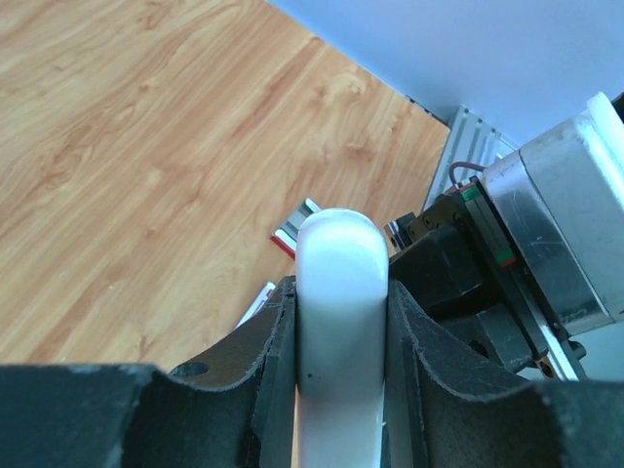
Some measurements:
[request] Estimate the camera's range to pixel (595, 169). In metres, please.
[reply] 0.074
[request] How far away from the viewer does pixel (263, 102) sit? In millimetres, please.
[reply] 555
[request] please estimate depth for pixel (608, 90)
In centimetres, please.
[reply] 58.2
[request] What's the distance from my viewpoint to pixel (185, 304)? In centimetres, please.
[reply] 41.4
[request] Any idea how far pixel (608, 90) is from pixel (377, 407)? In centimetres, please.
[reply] 66.7
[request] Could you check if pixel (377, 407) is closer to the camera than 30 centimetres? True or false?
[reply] true
